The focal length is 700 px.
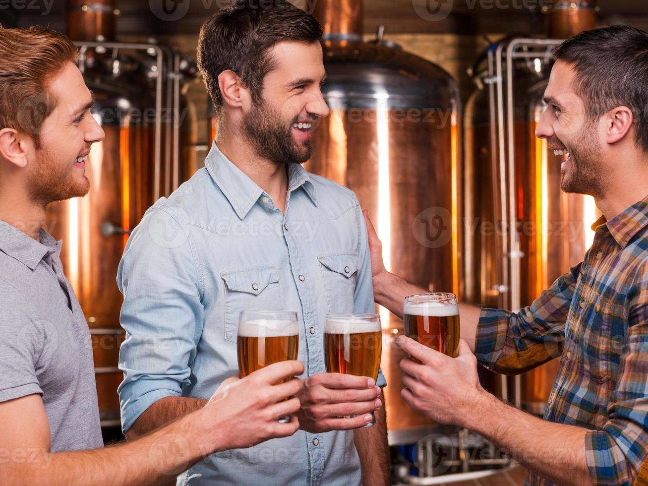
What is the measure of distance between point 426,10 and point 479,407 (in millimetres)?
4707

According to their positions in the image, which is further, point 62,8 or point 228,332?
point 62,8

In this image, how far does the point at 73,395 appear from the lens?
1372mm

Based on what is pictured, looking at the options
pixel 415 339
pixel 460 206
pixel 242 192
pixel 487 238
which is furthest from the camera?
pixel 487 238

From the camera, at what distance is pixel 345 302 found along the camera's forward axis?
1.83 m

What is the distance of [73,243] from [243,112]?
2764mm

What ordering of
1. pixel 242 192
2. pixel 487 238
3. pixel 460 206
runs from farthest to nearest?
pixel 487 238
pixel 460 206
pixel 242 192

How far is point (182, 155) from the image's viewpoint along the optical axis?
5.51 metres

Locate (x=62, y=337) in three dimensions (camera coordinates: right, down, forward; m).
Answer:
(-0.49, 0.18, 1.33)

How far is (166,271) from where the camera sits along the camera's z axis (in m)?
1.61

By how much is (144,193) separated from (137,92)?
2.12ft

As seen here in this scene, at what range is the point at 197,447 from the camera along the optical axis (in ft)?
4.17

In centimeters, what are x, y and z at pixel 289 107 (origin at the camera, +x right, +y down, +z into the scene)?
(-9, -36, 186)

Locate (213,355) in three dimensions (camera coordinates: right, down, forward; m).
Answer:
(-0.26, 0.26, 1.66)

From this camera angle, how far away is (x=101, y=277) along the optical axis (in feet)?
14.3

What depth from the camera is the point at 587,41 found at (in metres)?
1.72

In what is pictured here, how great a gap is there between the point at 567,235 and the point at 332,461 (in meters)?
3.10

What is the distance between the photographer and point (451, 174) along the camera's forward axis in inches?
158

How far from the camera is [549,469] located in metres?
1.45

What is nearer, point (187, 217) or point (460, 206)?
point (187, 217)

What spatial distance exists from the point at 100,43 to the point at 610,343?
3739mm

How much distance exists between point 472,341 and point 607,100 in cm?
77

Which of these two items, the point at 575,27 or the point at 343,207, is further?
the point at 575,27
